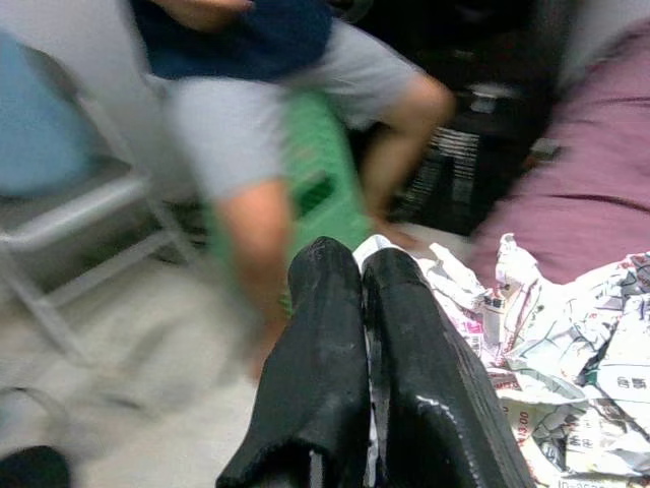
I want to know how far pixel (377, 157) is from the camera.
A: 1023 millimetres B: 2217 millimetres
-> A
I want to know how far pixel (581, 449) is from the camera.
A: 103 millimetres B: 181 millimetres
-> A
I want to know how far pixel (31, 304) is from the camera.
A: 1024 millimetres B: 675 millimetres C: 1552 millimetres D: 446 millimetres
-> A
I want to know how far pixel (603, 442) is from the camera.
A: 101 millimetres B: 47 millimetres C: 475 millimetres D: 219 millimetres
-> A
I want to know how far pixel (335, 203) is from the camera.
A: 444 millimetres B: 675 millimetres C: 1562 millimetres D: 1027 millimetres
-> D
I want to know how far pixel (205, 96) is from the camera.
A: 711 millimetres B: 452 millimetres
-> A
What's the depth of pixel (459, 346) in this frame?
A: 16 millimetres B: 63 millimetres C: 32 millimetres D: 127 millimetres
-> B
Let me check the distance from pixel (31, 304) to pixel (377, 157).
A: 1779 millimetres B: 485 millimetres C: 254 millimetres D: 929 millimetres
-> D
